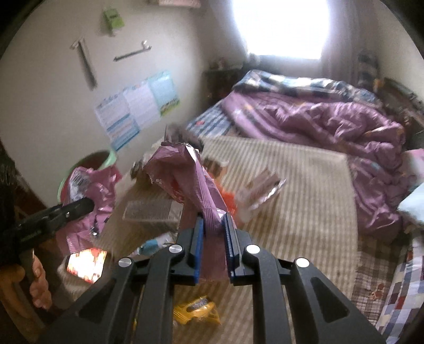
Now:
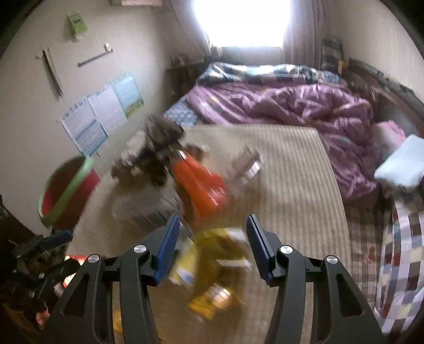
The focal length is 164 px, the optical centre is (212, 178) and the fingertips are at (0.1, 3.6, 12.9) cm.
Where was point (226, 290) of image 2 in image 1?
[209, 304]
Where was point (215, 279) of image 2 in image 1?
[202, 294]
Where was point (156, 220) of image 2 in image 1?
[162, 230]
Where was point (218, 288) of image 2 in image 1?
[202, 301]
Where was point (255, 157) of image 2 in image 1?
[273, 180]
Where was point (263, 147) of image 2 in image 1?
[286, 169]
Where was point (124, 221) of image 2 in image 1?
[133, 225]
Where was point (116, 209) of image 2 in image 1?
[127, 212]
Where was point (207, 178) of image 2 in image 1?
[219, 196]
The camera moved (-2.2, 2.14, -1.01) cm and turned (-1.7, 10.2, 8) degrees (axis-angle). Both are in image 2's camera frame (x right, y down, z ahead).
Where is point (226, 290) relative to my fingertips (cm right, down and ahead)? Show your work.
Match in image 1: (209, 304)
Lens distortion: too large to triangulate
Depth by eye ≈ 14.8 cm
Right of the camera ≈ 1.5 cm
Down from the camera ≈ 12.3 cm
From the fingertips = (right, down, depth) − fingertips = (1.5, 12.3, 14.8) − (0.1, 3.6, 12.9) = (1.4, 8.7, 1.9) cm
Between the fingers? no
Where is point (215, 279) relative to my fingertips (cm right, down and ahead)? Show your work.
Match in image 1: (202, 294)
Lens distortion: too large to triangulate
Depth by eye ≈ 16.7 cm
Right of the camera ≈ 0.3 cm
Down from the camera ≈ 11.9 cm
From the fingertips = (right, down, depth) − fingertips = (0.3, 11.9, 16.7) − (0.1, 3.6, 12.9) = (0.2, 8.3, 3.8) cm
Between the fingers? no
